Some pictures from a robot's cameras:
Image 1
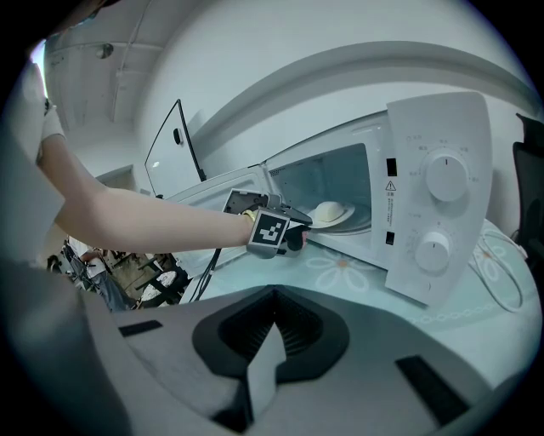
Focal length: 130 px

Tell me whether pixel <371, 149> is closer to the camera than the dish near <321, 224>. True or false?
true
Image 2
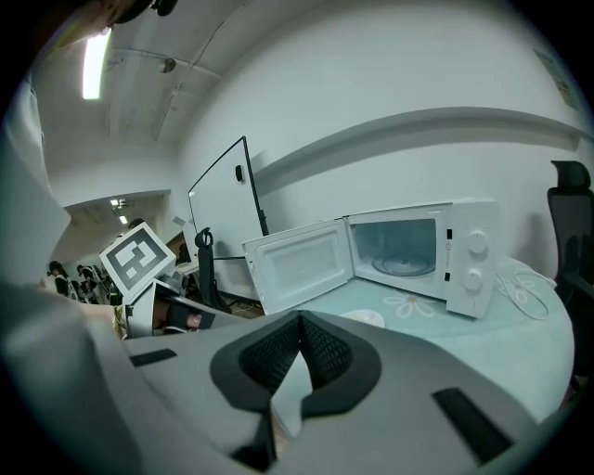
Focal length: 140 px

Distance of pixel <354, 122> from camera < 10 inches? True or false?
false
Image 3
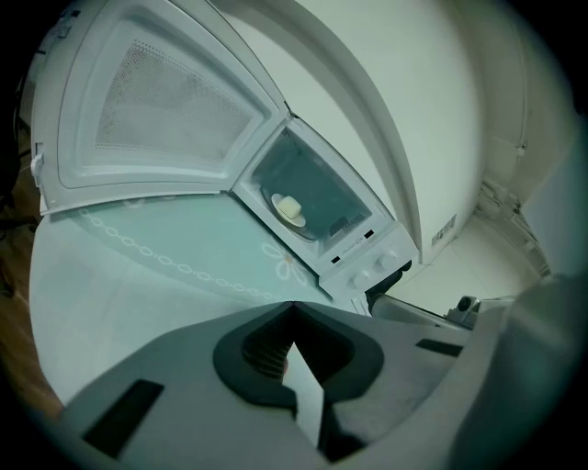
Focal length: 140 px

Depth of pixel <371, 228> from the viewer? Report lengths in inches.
11.8
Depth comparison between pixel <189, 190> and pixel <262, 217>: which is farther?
pixel <262, 217>
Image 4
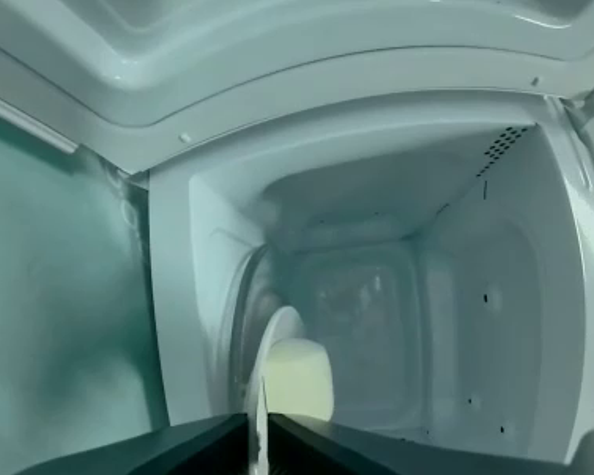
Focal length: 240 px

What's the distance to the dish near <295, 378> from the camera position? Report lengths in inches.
5.1
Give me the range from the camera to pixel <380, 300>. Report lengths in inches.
12.4
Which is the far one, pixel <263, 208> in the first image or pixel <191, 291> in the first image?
pixel <191, 291> in the first image
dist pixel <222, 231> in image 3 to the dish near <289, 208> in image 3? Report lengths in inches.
7.3
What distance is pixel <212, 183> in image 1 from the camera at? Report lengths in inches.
12.8
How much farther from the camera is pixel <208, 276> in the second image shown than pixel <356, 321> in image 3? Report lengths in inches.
34.2
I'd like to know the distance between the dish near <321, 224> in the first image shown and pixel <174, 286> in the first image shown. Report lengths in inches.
41.5
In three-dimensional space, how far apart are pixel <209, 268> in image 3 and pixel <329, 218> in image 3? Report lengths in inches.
18.4
